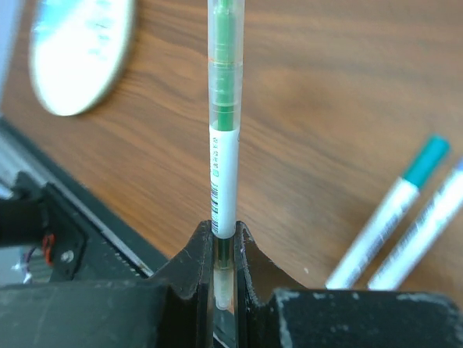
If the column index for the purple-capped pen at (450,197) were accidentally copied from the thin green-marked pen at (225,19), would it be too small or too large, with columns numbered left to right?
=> too small
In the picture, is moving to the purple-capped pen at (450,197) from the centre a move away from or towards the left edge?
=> away from
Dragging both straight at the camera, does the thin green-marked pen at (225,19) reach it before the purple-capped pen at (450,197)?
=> yes
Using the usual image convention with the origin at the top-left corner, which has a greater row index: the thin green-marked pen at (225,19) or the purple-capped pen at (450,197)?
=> the purple-capped pen
